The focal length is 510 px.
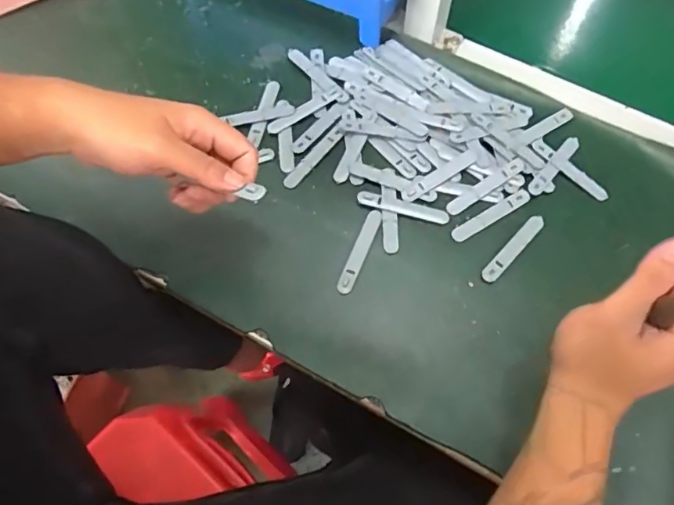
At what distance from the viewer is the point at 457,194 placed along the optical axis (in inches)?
21.01

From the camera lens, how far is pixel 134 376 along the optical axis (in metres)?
1.112

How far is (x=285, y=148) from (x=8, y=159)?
0.841ft

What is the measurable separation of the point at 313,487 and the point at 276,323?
0.191 m

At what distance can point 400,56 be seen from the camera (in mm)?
610

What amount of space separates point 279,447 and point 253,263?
0.714 metres

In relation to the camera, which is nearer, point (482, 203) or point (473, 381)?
point (473, 381)

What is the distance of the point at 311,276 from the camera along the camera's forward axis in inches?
19.57

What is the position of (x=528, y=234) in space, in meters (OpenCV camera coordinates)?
(0.196, -0.019, 0.515)

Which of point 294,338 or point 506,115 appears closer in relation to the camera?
point 294,338

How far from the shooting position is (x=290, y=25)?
63.2cm

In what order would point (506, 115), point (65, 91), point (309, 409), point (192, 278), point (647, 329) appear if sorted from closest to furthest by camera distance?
point (647, 329) < point (65, 91) < point (192, 278) < point (506, 115) < point (309, 409)

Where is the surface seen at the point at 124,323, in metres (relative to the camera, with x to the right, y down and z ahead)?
(-0.188, 0.063, 0.461)

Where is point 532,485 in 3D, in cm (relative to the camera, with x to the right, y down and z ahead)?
(12.6, 15.0, 32.5)

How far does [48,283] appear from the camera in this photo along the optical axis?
0.397 m

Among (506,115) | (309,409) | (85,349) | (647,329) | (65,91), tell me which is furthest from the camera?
(309,409)

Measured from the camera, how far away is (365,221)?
1.709ft

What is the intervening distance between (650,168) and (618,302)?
29.9cm

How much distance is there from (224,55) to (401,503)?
535 mm

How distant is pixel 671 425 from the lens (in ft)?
1.468

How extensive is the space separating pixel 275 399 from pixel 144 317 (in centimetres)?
71.8

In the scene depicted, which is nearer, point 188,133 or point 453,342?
point 188,133

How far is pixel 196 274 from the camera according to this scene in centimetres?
50.9
